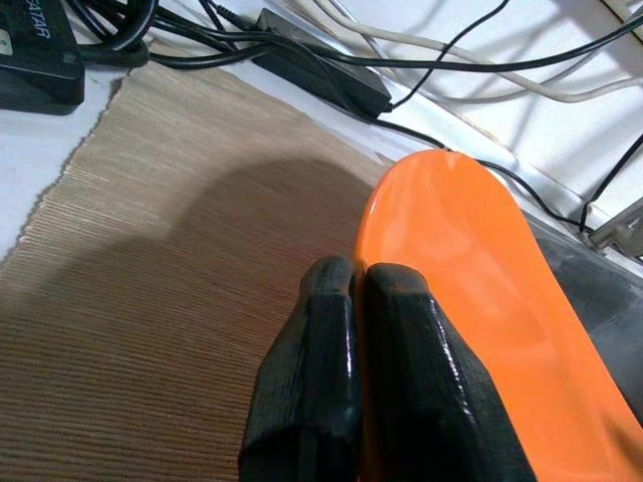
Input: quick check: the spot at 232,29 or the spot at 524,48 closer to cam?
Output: spot at 232,29
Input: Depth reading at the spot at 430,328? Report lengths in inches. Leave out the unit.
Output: 2.6
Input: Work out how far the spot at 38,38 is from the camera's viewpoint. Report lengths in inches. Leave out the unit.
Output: 6.3
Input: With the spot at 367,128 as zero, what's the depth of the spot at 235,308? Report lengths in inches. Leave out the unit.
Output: -9.3
